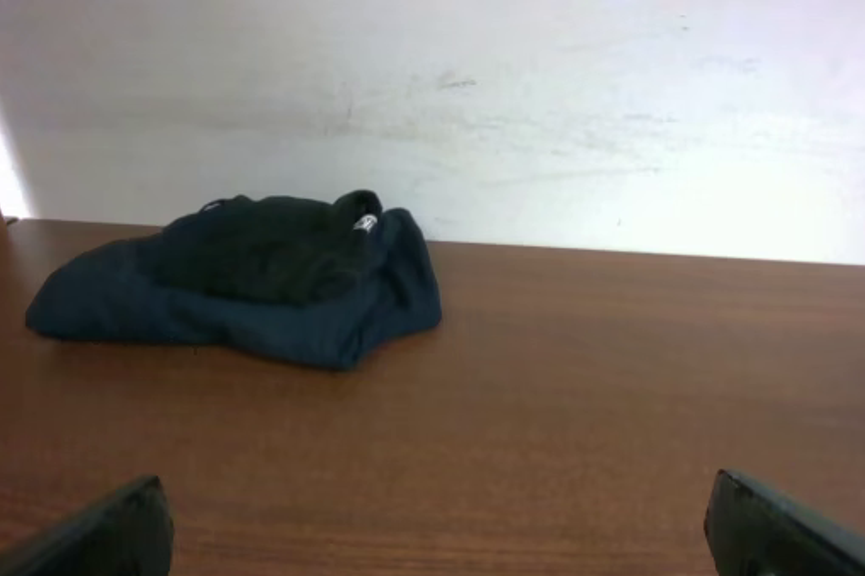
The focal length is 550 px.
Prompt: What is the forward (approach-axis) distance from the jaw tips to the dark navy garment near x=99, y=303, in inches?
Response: Approx. 11.7 inches.

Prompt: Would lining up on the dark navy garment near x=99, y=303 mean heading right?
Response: no

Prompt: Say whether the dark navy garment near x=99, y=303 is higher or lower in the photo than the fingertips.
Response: Higher.

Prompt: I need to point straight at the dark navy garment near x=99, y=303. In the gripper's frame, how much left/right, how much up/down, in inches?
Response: Left by 10.1 inches, down by 4.2 inches.

